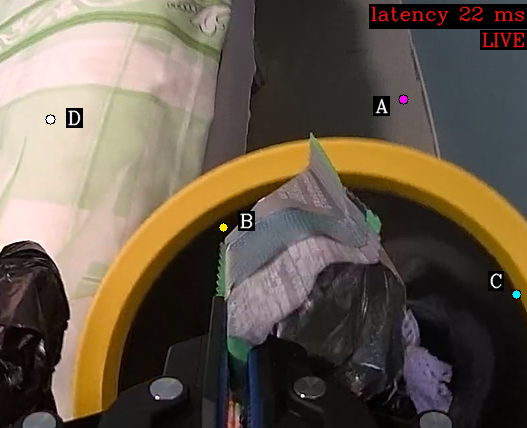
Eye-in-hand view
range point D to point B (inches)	8.6
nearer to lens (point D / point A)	point D
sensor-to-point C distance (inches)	7.2
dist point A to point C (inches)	29.2
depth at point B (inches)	9.5
